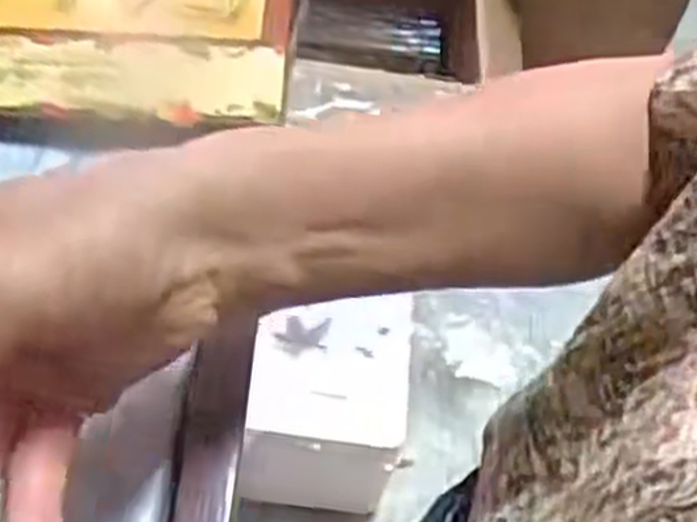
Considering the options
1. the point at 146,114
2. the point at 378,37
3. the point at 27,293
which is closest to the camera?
the point at 27,293

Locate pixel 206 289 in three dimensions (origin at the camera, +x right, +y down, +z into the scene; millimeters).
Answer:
(-43, 8, 301)

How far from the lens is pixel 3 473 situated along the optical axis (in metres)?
0.29

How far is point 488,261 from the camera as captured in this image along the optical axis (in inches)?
14.40

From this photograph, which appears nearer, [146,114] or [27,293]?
[27,293]

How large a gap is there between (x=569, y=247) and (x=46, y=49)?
25.6cm

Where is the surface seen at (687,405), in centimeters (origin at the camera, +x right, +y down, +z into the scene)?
(9.1, 3.9, 25.9)

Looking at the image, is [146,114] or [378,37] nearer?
[146,114]

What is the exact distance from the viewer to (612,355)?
1.079 ft

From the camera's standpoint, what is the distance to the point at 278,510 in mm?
1105

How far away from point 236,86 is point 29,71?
3.66 inches

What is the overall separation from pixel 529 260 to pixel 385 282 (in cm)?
6.2

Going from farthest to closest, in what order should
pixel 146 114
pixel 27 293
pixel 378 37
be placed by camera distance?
pixel 378 37
pixel 146 114
pixel 27 293

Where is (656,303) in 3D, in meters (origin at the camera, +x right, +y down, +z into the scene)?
(0.100, 0.014, 0.313)

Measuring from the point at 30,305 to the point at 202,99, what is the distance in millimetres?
204

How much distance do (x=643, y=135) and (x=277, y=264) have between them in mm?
156

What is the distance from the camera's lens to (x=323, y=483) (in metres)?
1.06

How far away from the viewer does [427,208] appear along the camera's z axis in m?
0.34

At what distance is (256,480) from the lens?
3.478 ft

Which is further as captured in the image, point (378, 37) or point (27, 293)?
point (378, 37)

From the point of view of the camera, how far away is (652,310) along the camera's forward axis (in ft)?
1.03

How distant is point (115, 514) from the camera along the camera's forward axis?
0.34 m

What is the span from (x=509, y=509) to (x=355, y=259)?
0.11 meters
